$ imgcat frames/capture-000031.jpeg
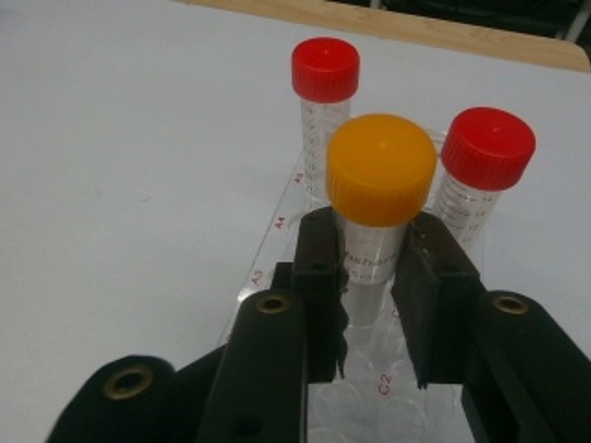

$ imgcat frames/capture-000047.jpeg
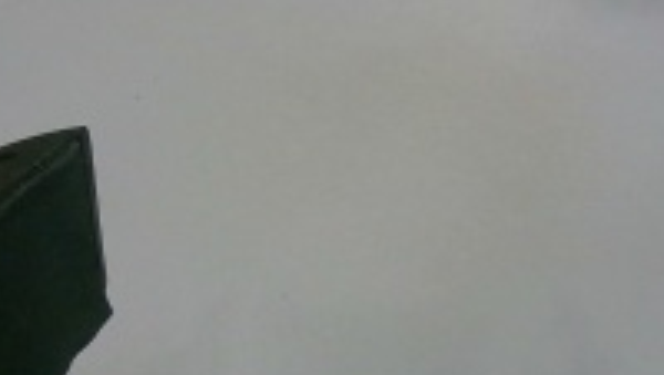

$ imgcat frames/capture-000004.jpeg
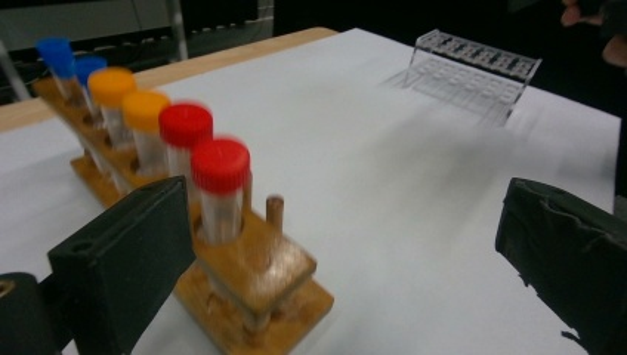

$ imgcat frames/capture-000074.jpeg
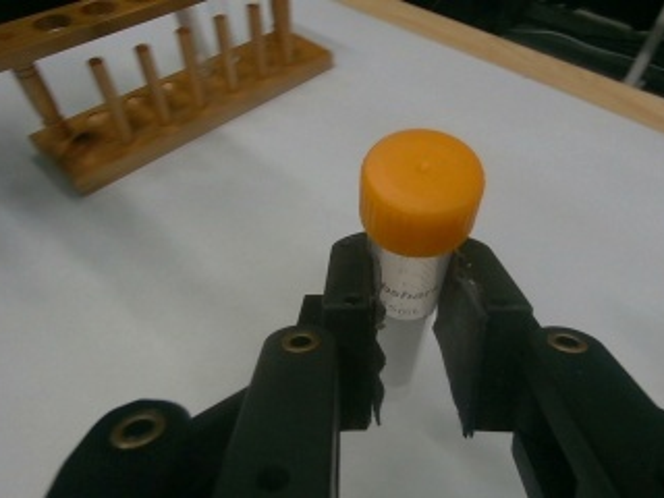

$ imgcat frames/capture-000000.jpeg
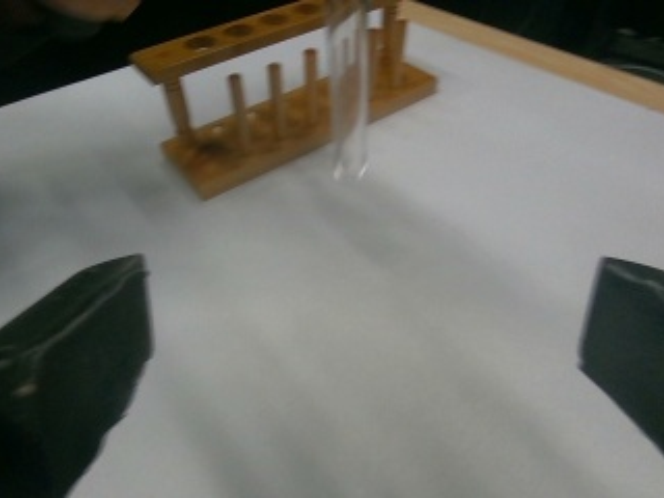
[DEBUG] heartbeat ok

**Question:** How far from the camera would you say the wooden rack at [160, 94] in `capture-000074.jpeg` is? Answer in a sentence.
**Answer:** The estimated depth of the wooden rack at [160, 94] in `capture-000074.jpeg` from the camera is 32.0 centimetres.

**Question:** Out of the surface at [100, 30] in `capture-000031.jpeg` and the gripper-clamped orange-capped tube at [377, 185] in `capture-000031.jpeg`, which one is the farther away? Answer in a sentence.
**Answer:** Depth comparison of the surface at [100, 30] in `capture-000031.jpeg` and the gripper-clamped orange-capped tube at [377, 185] in `capture-000031.jpeg`: the farther is the surface at [100, 30] in `capture-000031.jpeg`.

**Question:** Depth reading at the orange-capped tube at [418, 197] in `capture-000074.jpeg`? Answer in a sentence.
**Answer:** From the lens, the orange-capped tube at [418, 197] in `capture-000074.jpeg` is about 5.7 centimetres away.

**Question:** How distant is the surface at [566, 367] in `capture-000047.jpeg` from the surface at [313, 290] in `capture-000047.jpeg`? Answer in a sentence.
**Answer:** From the surface at [313, 290] in `capture-000047.jpeg` to the surface at [566, 367] in `capture-000047.jpeg` it is 7.6 centimetres.

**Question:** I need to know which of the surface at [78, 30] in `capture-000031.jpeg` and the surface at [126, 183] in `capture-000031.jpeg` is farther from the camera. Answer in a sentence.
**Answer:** In terms of distance to the camera, between the surface at [78, 30] in `capture-000031.jpeg` and the surface at [126, 183] in `capture-000031.jpeg` the larger belongs to the surface at [78, 30] in `capture-000031.jpeg`.

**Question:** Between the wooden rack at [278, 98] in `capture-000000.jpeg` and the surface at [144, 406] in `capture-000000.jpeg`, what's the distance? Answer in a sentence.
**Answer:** Measured point to point, the wooden rack at [278, 98] in `capture-000000.jpeg` and the surface at [144, 406] in `capture-000000.jpeg` are 21.7 centimetres apart.

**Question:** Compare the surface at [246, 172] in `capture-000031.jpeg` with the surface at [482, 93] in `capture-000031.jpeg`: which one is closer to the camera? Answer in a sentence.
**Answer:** From the camera's viewpoint, the closer of the surface at [246, 172] in `capture-000031.jpeg` and the surface at [482, 93] in `capture-000031.jpeg` is the surface at [246, 172] in `capture-000031.jpeg`.

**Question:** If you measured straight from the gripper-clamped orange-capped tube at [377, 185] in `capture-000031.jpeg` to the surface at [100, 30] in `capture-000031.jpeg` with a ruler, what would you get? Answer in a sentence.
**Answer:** The straight-line distance between the gripper-clamped orange-capped tube at [377, 185] in `capture-000031.jpeg` and the surface at [100, 30] in `capture-000031.jpeg` is 41.7 centimetres.

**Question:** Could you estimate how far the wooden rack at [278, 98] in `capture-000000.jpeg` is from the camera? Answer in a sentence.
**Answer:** The wooden rack at [278, 98] in `capture-000000.jpeg` has a depth from the camera of 31.9 centimetres.

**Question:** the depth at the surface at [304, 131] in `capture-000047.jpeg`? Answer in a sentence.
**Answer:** The distance from the camera to the surface at [304, 131] in `capture-000047.jpeg` is 28.5 centimetres.

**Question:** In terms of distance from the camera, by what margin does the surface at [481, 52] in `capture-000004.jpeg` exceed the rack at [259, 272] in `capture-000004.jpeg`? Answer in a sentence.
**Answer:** The surface at [481, 52] in `capture-000004.jpeg` is farther from the camera than the rack at [259, 272] in `capture-000004.jpeg` by 31.2 centimetres.

